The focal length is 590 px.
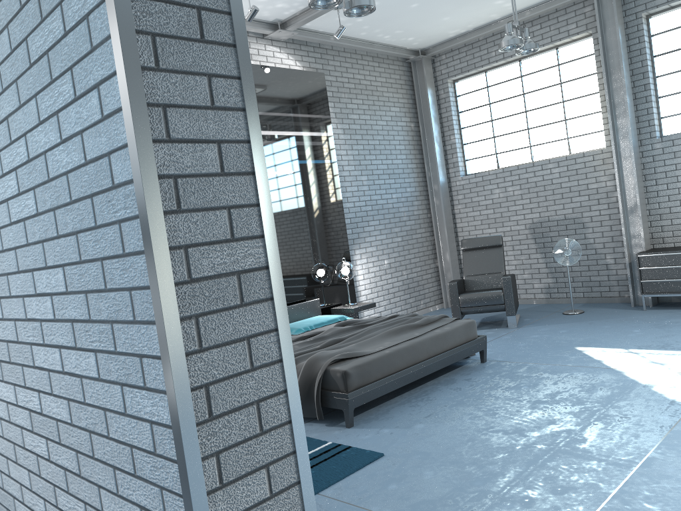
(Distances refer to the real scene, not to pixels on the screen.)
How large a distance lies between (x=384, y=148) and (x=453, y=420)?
17.3ft

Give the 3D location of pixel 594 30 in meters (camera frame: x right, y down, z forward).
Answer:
(3.21, -2.85, 7.46)

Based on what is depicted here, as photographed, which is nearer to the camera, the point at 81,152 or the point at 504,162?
the point at 81,152

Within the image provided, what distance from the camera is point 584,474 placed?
3076 mm

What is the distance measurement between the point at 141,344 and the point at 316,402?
3355mm

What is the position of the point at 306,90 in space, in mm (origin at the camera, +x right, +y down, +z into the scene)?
(-423, -2083, 7432)

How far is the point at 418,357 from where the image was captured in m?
4.94

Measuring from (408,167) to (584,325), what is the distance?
364 cm

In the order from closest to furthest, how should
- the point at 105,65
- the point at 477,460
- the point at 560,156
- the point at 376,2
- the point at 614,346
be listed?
the point at 105,65 < the point at 477,460 < the point at 614,346 < the point at 376,2 < the point at 560,156

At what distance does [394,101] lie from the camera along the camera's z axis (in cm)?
889

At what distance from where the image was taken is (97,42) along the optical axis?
1207mm

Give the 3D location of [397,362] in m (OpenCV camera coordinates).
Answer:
(0.46, 0.86, 4.74)

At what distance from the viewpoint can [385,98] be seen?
28.7 ft

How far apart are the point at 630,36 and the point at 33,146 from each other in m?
7.50

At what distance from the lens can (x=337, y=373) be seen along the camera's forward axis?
4.38m

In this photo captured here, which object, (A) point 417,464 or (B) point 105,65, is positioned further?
(A) point 417,464

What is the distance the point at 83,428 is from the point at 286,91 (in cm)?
616

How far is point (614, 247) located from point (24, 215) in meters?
7.44

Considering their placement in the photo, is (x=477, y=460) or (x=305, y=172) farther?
(x=305, y=172)

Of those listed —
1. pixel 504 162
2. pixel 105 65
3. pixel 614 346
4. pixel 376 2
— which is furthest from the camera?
pixel 504 162

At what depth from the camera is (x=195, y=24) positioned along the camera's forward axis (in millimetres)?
1257

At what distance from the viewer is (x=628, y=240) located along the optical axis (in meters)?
7.28

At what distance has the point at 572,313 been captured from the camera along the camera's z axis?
7.33 m
